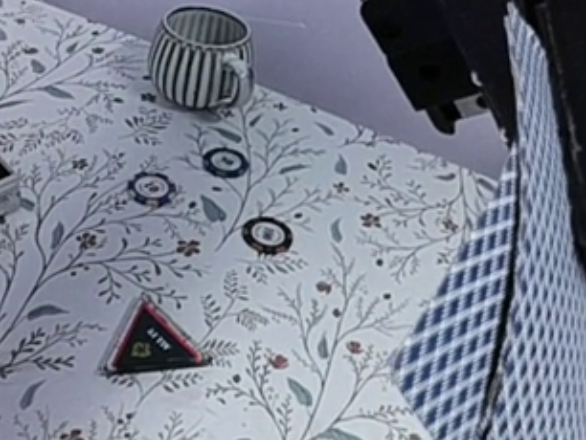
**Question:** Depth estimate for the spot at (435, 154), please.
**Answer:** 71.5cm

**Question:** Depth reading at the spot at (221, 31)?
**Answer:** 62.4cm

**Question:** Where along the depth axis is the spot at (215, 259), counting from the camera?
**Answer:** 47.9cm

